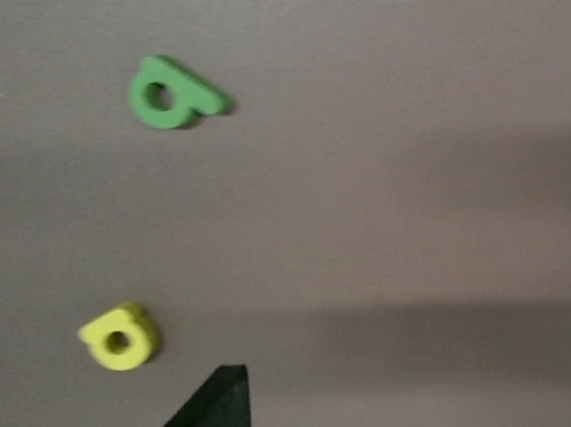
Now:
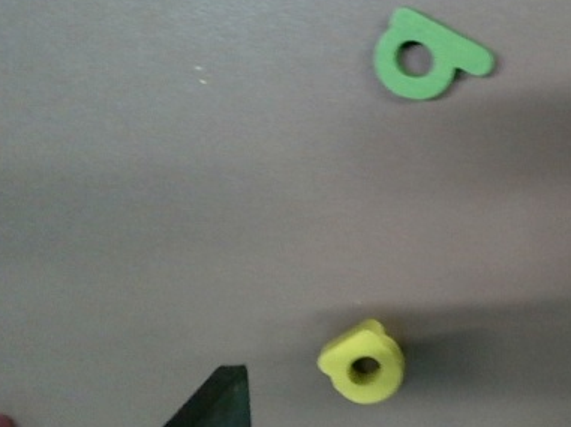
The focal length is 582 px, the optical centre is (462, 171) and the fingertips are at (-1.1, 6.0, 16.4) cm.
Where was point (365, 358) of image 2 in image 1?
[120, 332]
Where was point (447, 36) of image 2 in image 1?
[185, 82]
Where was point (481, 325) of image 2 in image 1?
[220, 316]
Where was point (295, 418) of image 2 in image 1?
[54, 377]
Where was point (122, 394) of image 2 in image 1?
out of view
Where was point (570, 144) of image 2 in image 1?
[285, 176]
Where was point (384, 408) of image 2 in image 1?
[132, 375]
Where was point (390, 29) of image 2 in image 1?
[140, 72]
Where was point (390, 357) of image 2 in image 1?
[142, 333]
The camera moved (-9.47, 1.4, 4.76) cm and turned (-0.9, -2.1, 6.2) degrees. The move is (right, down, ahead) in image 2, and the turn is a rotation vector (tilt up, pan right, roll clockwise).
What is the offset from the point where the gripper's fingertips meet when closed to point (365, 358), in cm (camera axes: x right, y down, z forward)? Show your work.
Match in image 1: (120, 332)
Lens distortion: small
With the camera's turn undone = (120, 332) rotated by (0.9, 2.1, -6.2) degrees = (168, 353)
Parallax in x = 168 − 365 = -197 px
Pixels from centre = 168 − 462 = -294 px
Depth = (focal length × move right − pixels from centre × move ahead) ÷ parallax = (582 × (-9.47) − (-294) × 4.76) ÷ (-197) = (-5511.54 − (-1399.44)) ÷ (-197) = -4112.1 ÷ (-197) = 20.9 cm
Right of the camera = (x − centre x) × depth ÷ focal length = (365 − 462) × 20.9 ÷ 582 = -3.5 cm
Down from the camera = (y − centre y) × depth ÷ focal length = (358 − 171) × 20.9 ÷ 582 = 6.7 cm
Offset = (right, down, depth) − fingertips = (-3.5, 6.7, 20.9) − (-1.1, 6.0, 16.4) = (-2.4, 0.7, 4.5) cm
Between the fingers? no
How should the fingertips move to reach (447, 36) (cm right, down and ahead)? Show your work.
Match in image 1: (185, 82)
Lens distortion: small
With the camera's turn undone = (185, 82) rotated by (0.9, 2.1, -6.2) degrees = (202, 103)
Parallax in x = 202 − 447 = -245 px
Pixels from centre = 202 − 462 = -260 px
Depth = (focal length × move right − pixels from centre × move ahead) ÷ parallax = (582 × (-9.47) − (-260) × 4.76) ÷ (-245) = (-5511.54 − (-1237.6)) ÷ (-245) = -4273.94 ÷ (-245) = 17.4 cm
Right of the camera = (x − centre x) × depth ÷ focal length = (447 − 462) × 17.4 ÷ 582 = -0.4 cm
Down from the camera = (y − centre y) × depth ÷ focal length = (36 − 171) × 17.4 ÷ 582 = -4.0 cm
Offset = (right, down, depth) − fingertips = (-0.4, -4.0, 17.4) − (-1.1, 6.0, 16.4) = (0.7, -10.0, 1.0) cm
Between the fingers? no
